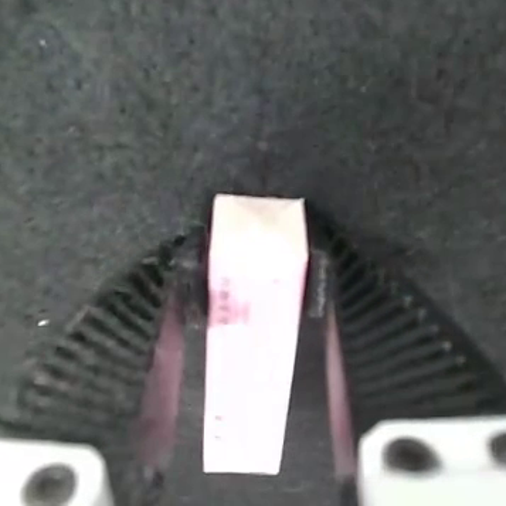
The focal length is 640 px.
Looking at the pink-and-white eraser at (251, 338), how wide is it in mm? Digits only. 17
